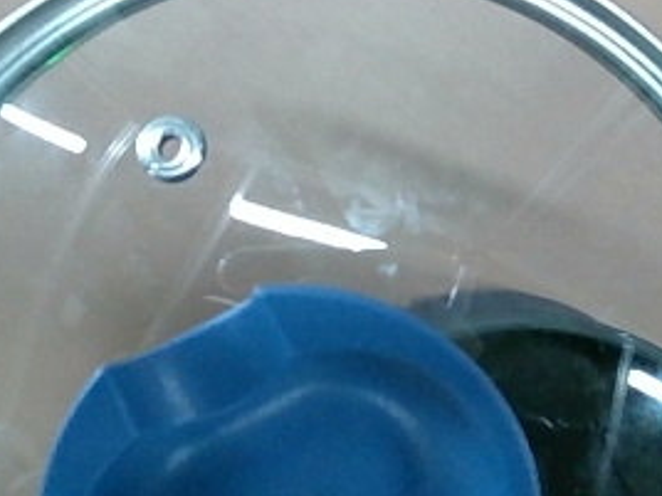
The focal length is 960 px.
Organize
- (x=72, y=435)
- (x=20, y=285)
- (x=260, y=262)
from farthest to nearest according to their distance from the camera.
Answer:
1. (x=260, y=262)
2. (x=20, y=285)
3. (x=72, y=435)

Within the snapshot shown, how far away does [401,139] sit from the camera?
1.054 feet

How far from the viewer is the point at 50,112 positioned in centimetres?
26.3

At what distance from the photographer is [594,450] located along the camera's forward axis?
0.906 ft

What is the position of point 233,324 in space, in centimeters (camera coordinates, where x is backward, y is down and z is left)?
(-11.8, 0.9, 1.2)

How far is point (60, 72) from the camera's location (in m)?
0.263

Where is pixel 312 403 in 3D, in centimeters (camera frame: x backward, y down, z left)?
(-12.2, 1.9, 0.2)

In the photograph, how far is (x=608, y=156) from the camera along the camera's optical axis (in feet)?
1.032

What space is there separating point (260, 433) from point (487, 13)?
0.769 ft

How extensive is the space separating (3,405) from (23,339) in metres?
0.022

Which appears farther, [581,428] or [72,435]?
[581,428]

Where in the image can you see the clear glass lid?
(312, 169)

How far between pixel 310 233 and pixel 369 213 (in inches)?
0.85

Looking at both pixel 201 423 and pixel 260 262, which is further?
pixel 260 262

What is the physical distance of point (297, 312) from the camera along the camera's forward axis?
0.119 meters

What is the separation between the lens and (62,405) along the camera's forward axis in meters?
0.294

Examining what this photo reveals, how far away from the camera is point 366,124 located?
320 millimetres

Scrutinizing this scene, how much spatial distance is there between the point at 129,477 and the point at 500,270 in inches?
8.63
